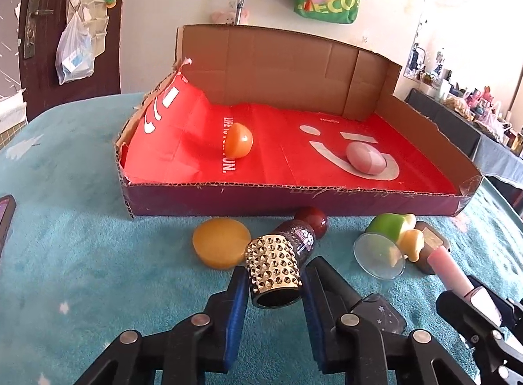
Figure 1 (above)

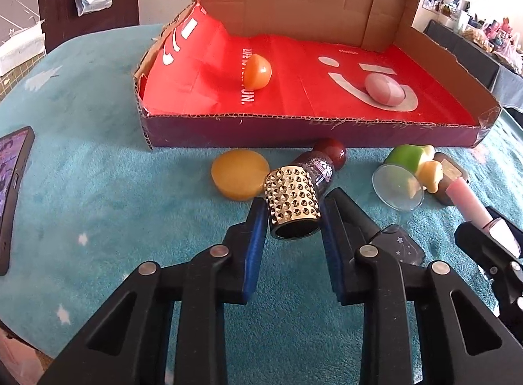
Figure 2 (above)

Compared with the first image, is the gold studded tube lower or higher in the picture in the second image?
Higher.
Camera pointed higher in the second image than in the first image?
No.
